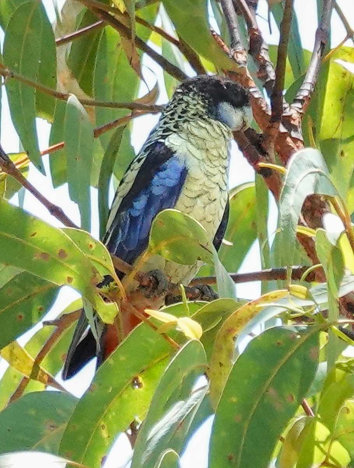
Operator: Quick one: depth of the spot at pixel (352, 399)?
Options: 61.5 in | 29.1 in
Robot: 29.1 in
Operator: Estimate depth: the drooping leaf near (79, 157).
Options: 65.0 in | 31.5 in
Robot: 31.5 in
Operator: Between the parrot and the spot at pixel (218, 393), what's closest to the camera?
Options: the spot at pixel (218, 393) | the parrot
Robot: the spot at pixel (218, 393)
